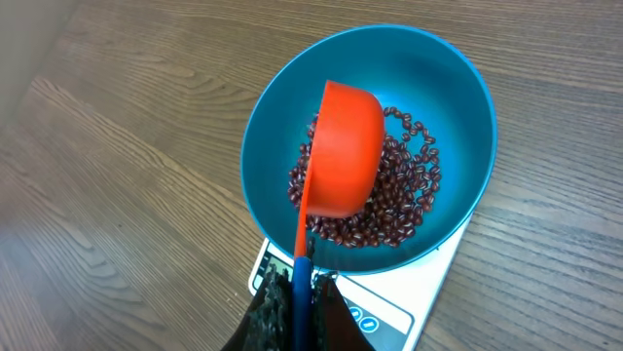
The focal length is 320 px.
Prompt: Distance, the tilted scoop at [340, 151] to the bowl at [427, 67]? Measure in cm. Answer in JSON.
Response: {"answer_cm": 12.8}

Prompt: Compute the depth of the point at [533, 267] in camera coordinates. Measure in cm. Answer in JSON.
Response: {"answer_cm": 22.7}

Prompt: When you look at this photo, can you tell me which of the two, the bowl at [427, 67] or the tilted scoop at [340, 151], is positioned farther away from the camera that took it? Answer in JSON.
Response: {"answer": "bowl"}

